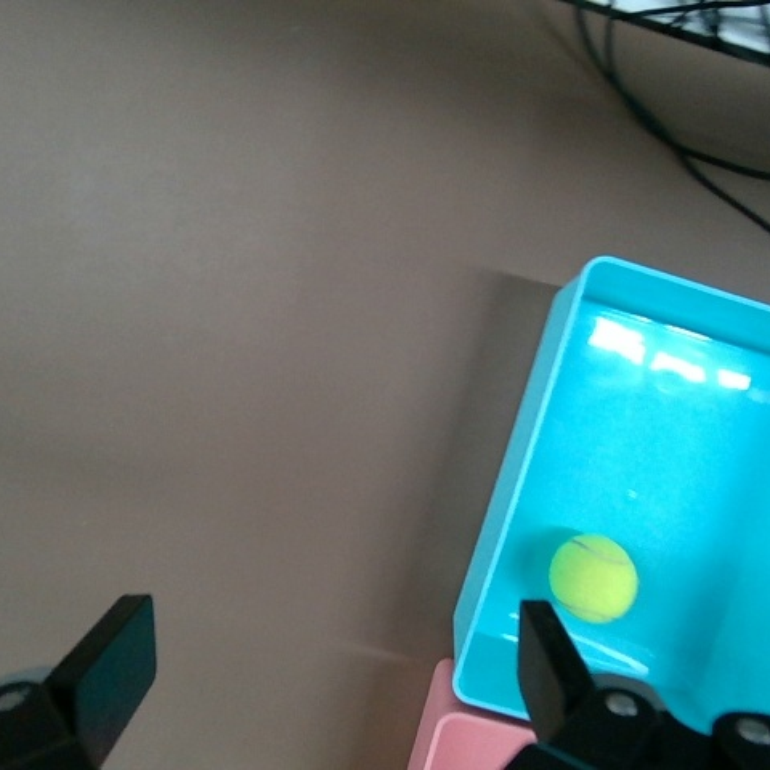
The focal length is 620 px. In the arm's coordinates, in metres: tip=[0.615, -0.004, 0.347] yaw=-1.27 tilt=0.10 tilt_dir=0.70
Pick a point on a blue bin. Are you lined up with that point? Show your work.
Blue bin: pixel (701, 425)
Spot straight below the gripper: (382, 446)
Gap right in the picture ≈ 0.268 m
Gap up in the picture ≈ 0.013 m
Picture right, in the arm's axes = (cos(yaw), sin(yaw)) = (cos(-1.27), sin(-1.27)) = (0.296, -0.955)
Picture up, in the arm's axes = (-sin(yaw), cos(yaw)) = (0.955, 0.296)
Move = gap right × picture right + gap up × picture up = 0.268 × (0.296, -0.955) + 0.013 × (0.955, 0.296) = (0.092, -0.252) m
Target = tip + move = (0.615, -0.004) + (0.092, -0.252) = (0.707, -0.256) m
Length of the move = √(0.092² + (-0.252)²) = 0.268 m
Lined up (within 0.02 m)? 0.268 ≥ 0.02, so no
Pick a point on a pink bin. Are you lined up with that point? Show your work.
Pink bin: pixel (459, 737)
Spot straight below the gripper: (382, 446)
Gap right in the picture ≈ 0.062 m
Gap up in the picture ≈ -0.252 m
Picture right, in the arm's axes = (cos(yaw), sin(yaw)) = (cos(-1.27), sin(-1.27)) = (0.296, -0.955)
Picture up, in the arm's axes = (-sin(yaw), cos(yaw)) = (0.955, 0.296)
Move = gap right × picture right + gap up × picture up = 0.062 × (0.296, -0.955) + (-0.252) × (0.955, 0.296) = (-0.222, -0.134) m
Target = tip + move = (0.615, -0.004) + (-0.222, -0.134) = (0.393, -0.138) m
Length of the move = √((-0.222)² + (-0.134)²) = 0.259 m
Lined up (within 0.02 m)? 0.259 ≥ 0.02, so no
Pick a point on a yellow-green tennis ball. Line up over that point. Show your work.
Yellow-green tennis ball: pixel (594, 578)
Spot straight below the gripper: (382, 446)
Gap right in the picture ≈ 0.159 m
Gap up in the picture ≈ -0.094 m
Picture right, in the arm's axes = (cos(yaw), sin(yaw)) = (cos(-1.27), sin(-1.27)) = (0.296, -0.955)
Picture up, in the arm's axes = (-sin(yaw), cos(yaw)) = (0.955, 0.296)
Move = gap right × picture right + gap up × picture up = 0.159 × (0.296, -0.955) + (-0.094) × (0.955, 0.296) = (-0.043, -0.180) m
Target = tip + move = (0.615, -0.004) + (-0.043, -0.180) = (0.572, -0.184) m
Length of the move = √((-0.043)² + (-0.180)²) = 0.185 m
Lined up before the move (within 0.02 m)? 0.185 ≥ 0.02, so no
